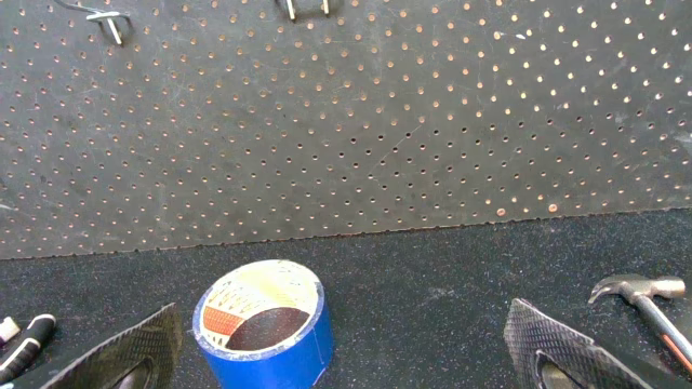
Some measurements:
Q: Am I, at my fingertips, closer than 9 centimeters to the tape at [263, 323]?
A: No.
